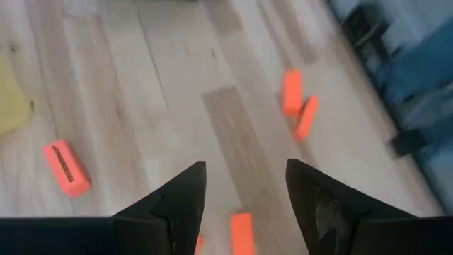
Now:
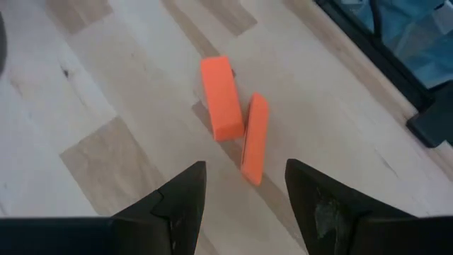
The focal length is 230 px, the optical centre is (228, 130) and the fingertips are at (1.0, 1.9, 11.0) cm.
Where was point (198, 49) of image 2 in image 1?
[283, 65]
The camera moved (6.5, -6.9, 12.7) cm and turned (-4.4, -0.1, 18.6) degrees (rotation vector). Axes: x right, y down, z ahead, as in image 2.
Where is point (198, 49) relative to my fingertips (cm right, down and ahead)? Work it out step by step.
Match in image 1: (283, 65)
Lens distortion: small
Without the rotation = (283, 65) rotated by (4.4, 0.1, -18.6) degrees = (258, 31)
Parallax in x = 258 - 198 = 60 px
Pixels from centre = 258 - 228 = 30 px
Depth = (focal length · move right - pixels from centre · move ahead) / parallax = (230 · 6.5 - 30 · 12.7) / 60 = (1495 - 381) / 60 = 1114 / 60 = 18.6 cm
Right of the camera = (x - centre x) · depth / focal length = (198 - 228) · 18.6 / 230 = -2.4 cm
Down from the camera = (y - centre y) · depth / focal length = (49 - 130) · 18.6 / 230 = -6.6 cm
Offset = (right, down, depth) - fingertips = (-2.4, -6.6, 18.6) - (1.0, 1.9, 11.0) = (-3.4, -8.5, 7.6) cm
Would closing now pinch that exact spot? no
